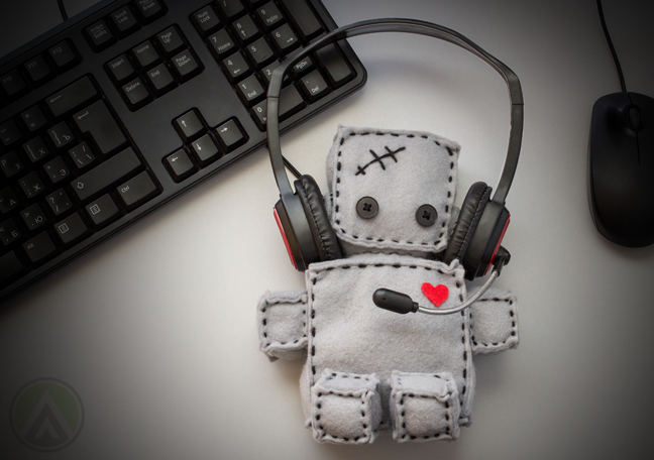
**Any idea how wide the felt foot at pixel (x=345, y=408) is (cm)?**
4.1

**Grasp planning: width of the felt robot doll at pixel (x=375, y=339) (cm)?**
16.3

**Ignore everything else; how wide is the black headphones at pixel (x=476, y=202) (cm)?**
15.9

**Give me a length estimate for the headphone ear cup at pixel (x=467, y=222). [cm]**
5.7

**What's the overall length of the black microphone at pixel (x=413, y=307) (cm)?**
8.2

